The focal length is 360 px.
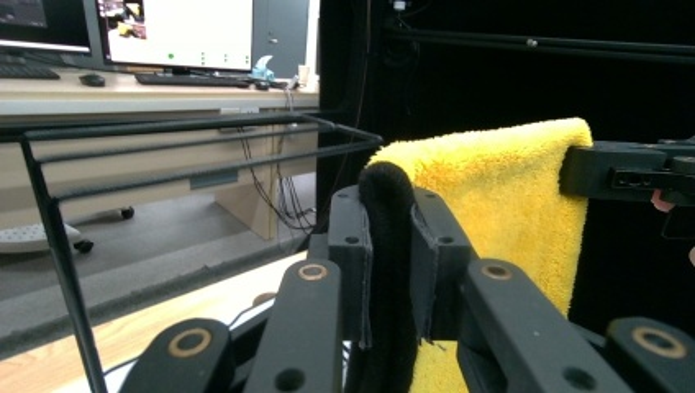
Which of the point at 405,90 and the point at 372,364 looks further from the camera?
the point at 405,90

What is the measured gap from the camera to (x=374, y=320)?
86 millimetres

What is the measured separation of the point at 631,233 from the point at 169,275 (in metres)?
1.621

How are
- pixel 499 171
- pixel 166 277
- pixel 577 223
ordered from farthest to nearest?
pixel 166 277 → pixel 577 223 → pixel 499 171

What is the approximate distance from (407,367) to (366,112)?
143.6 centimetres

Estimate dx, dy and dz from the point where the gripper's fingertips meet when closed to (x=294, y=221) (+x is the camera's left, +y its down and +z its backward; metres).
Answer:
(0.306, 0.131, -1.849)

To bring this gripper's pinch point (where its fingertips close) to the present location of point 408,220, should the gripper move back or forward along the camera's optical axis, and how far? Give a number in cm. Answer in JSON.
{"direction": "back", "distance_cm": 3.0}

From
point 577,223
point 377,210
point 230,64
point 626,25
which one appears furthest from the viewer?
point 230,64

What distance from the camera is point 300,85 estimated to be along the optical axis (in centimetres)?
176.4

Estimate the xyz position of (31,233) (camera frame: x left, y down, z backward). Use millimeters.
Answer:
(1309, 151, -1461)

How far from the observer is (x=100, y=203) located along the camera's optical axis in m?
1.266

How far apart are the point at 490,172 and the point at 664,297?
1102mm

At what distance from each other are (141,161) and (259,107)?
1.652 ft

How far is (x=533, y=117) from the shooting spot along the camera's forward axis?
111.2 cm

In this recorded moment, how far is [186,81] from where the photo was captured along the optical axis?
144.6 cm

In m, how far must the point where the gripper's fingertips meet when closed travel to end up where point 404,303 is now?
0.033

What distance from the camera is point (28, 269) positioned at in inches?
56.29

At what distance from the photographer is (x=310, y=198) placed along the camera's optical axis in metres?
2.028

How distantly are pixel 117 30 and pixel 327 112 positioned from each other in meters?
0.892

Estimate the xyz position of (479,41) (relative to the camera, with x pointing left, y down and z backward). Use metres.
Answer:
(-0.420, -0.497, -1.132)

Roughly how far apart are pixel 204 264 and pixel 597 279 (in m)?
1.479

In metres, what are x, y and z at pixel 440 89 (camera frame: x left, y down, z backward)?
(-0.347, -0.406, -1.339)

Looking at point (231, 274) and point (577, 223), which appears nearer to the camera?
point (577, 223)

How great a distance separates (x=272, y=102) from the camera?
1.547 metres

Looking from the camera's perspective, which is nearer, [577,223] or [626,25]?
[577,223]

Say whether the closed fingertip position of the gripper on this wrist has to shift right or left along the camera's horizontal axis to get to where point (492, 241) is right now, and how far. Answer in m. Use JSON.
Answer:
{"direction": "right", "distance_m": 0.060}

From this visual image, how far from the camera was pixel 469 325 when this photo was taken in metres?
0.068
